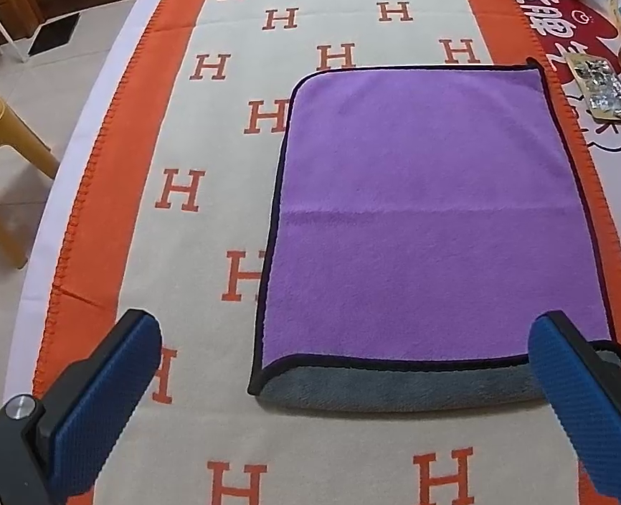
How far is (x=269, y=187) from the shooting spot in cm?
40.0

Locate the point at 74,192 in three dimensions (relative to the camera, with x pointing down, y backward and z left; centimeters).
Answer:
(-5.5, -41.9, 25.1)

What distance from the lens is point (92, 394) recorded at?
82 mm

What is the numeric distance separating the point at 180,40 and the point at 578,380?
0.571m

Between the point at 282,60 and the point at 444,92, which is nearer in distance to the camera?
the point at 444,92

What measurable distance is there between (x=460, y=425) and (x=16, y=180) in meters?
1.709

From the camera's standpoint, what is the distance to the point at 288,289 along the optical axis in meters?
0.352

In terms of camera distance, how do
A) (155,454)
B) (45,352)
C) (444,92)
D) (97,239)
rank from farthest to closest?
(444,92), (97,239), (45,352), (155,454)

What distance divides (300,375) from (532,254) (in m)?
0.216

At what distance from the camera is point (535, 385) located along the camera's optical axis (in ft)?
0.927

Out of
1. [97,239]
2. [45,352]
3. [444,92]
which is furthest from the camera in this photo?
[444,92]

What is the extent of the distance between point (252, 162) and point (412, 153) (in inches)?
6.01

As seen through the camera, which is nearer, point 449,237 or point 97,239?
point 449,237

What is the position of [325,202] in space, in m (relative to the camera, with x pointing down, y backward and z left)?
(-0.043, -0.383, -0.013)

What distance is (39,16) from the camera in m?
1.831

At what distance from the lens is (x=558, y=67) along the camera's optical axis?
0.441 meters

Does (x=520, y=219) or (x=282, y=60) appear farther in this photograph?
(x=282, y=60)

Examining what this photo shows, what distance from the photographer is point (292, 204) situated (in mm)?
385

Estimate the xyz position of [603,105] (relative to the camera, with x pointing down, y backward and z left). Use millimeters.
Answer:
(-157, -401, -334)

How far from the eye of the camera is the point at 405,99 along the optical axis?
42.5 centimetres

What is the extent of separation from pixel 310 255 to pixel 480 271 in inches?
5.53

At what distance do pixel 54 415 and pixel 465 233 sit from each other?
34.2 centimetres

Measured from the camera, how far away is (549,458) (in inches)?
10.85
